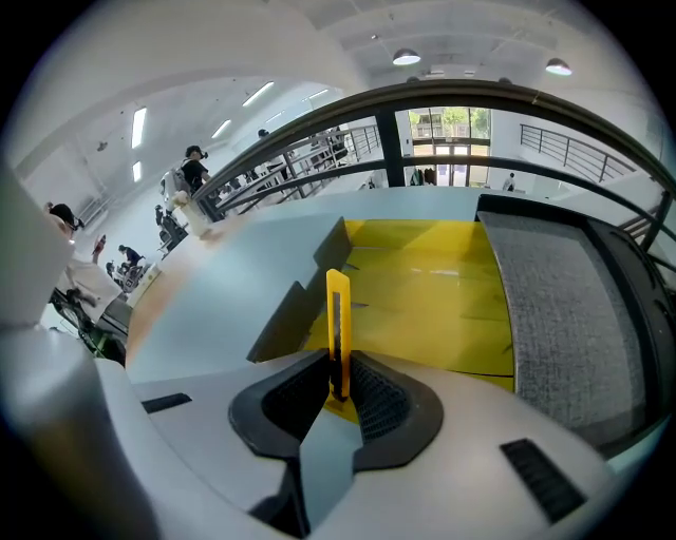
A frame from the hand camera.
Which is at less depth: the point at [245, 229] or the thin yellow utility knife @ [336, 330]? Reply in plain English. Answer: Measured from the camera, the closer of the point at [245, 229] and the thin yellow utility knife @ [336, 330] is the thin yellow utility knife @ [336, 330].
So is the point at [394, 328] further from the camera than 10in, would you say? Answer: no
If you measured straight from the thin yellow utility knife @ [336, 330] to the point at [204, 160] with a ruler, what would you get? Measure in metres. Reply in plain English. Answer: The thin yellow utility knife @ [336, 330] and the point at [204, 160] are 5.538m apart.
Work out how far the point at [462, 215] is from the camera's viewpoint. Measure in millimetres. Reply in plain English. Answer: Looking through the camera, the point at [462, 215] is about 228mm away.
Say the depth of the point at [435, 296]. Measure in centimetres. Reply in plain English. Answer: The point at [435, 296] appears at a camera distance of 14.2cm.
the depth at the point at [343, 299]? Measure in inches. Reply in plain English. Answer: The z-distance from the camera to the point at [343, 299] is 3.6in.
